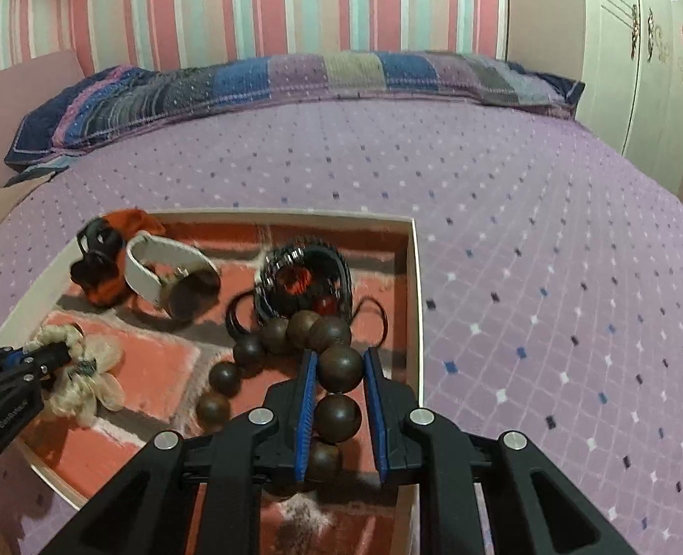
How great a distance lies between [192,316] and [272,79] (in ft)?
2.57

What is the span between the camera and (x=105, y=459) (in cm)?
11.6

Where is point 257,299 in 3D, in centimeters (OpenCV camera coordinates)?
(-5.0, 1.3, 18.0)

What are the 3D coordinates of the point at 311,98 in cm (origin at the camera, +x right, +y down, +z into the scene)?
(-8.1, -48.9, 74.1)

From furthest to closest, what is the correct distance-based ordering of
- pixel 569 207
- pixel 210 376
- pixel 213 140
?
pixel 213 140
pixel 569 207
pixel 210 376

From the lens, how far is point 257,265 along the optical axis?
9.43 inches

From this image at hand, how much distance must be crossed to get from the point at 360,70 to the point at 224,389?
2.899ft

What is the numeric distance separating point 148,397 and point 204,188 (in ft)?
0.92

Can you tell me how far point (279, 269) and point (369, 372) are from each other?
10.7 centimetres

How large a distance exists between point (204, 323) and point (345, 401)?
13.0 cm

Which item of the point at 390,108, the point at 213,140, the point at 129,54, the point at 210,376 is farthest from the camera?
the point at 129,54

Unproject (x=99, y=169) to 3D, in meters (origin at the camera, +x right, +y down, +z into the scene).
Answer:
(-0.545, -0.249, 0.508)

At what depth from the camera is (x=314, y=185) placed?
33.6 centimetres

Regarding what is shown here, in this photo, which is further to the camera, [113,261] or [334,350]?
[113,261]

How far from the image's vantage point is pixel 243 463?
5.8 centimetres

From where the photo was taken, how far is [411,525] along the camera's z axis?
8.3 centimetres

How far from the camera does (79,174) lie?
510 millimetres

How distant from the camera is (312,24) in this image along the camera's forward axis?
3.476 ft

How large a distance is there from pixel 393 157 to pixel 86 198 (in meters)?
0.52

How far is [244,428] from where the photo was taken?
0.07 metres

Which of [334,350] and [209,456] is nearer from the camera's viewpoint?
[209,456]

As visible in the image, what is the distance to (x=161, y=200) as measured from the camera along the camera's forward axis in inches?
13.38

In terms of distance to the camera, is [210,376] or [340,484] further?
[210,376]
